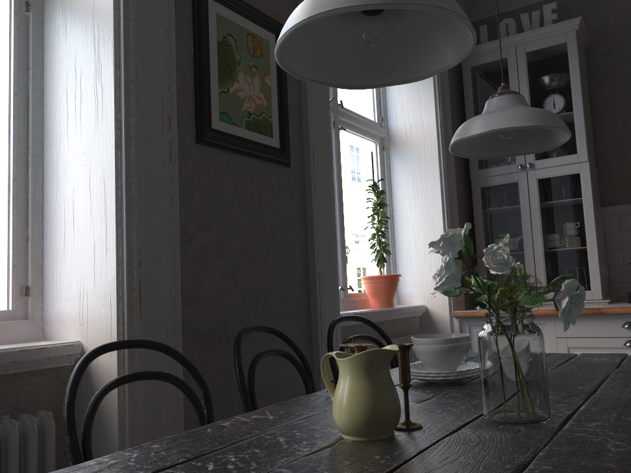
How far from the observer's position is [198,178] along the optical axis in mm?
1972

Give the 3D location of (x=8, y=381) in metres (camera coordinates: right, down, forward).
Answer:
(-0.84, 0.40, 1.61)

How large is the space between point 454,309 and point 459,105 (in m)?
1.57

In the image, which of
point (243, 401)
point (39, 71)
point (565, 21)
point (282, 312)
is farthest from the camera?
point (565, 21)

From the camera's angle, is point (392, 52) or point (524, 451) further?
point (392, 52)

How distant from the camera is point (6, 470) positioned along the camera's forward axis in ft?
4.97

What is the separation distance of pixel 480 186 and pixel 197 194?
8.73ft

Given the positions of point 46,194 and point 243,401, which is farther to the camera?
point 46,194

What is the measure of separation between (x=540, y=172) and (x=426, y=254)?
0.96m

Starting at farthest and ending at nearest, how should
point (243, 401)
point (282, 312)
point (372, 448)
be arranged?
point (282, 312) > point (243, 401) > point (372, 448)

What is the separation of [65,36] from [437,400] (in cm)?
159

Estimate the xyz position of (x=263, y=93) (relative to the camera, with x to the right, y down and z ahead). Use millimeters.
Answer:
(-207, -569, 2301)

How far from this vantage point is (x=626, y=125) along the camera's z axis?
12.9ft

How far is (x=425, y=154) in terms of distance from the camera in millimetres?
3864

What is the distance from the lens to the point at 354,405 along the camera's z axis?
42.2 inches

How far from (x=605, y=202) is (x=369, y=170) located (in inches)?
296

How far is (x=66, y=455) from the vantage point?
173cm

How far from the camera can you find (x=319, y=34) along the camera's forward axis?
3.83 ft

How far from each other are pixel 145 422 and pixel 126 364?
18 cm

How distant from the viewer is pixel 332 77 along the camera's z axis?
1248 millimetres

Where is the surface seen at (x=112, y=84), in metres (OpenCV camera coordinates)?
(-0.60, -0.45, 1.73)

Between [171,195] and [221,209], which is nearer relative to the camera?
[171,195]

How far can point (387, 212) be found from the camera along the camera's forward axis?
3.97 metres
